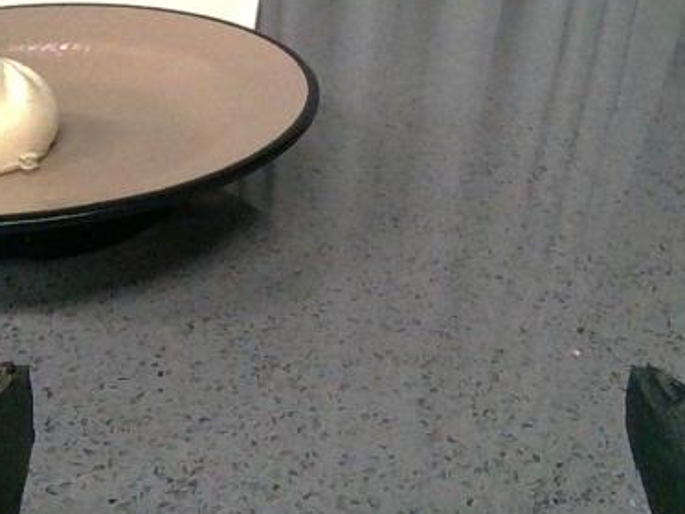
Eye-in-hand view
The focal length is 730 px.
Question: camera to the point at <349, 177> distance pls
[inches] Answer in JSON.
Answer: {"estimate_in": 12.8}

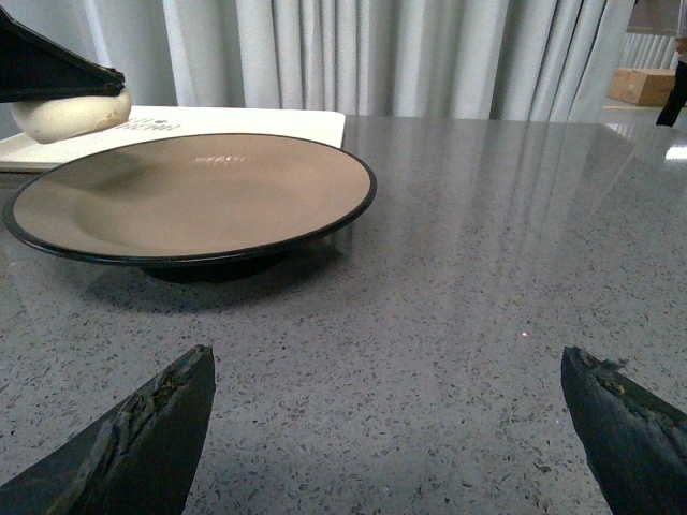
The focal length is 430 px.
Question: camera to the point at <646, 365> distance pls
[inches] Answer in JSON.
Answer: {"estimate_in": 8.1}

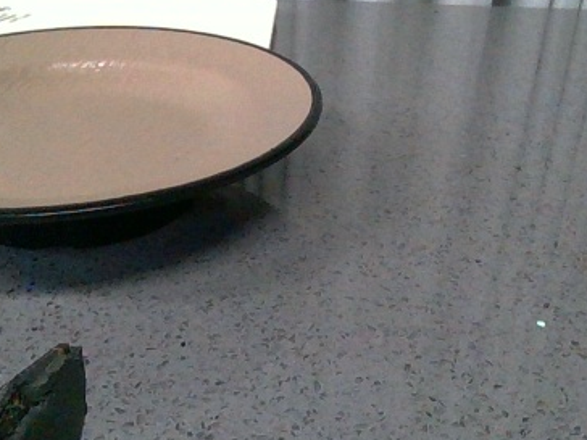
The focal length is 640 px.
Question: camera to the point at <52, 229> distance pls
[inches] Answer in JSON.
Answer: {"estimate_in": 10.8}

